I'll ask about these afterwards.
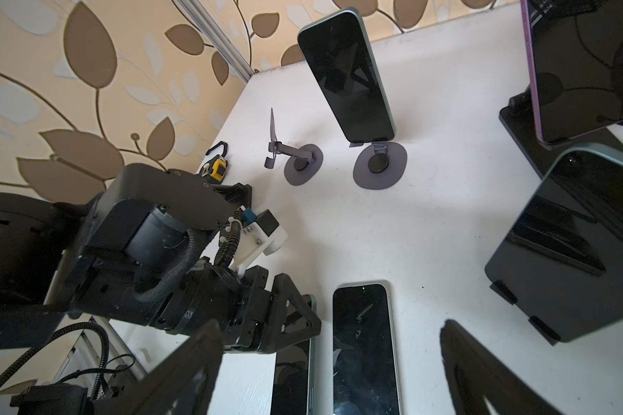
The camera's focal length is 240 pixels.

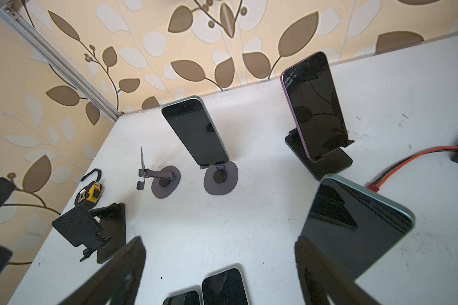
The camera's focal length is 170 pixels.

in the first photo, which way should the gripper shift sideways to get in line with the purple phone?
right
